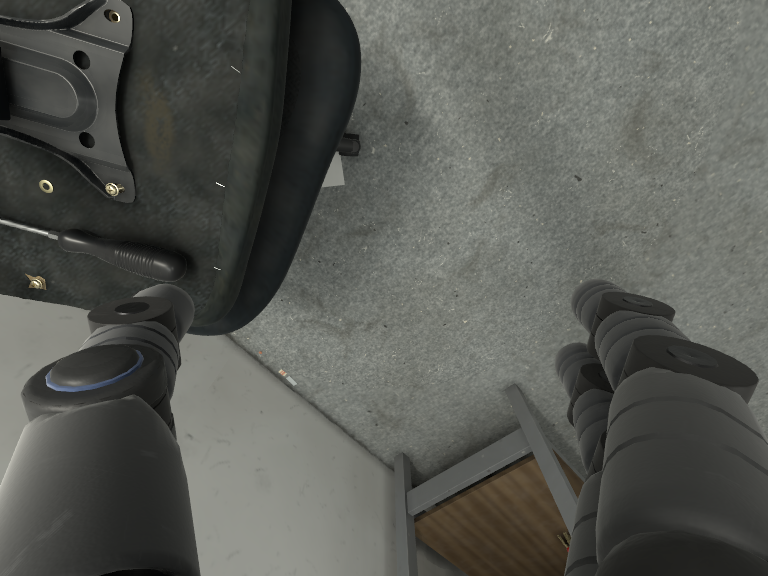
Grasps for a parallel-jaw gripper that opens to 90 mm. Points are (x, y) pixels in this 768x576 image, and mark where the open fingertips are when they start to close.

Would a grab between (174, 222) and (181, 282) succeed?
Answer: No

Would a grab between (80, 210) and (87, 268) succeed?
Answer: No

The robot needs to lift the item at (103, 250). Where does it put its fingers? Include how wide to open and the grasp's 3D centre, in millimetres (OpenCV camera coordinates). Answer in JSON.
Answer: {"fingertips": [[141, 223], [149, 282]], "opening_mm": 71, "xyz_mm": [-269, -38, 398]}

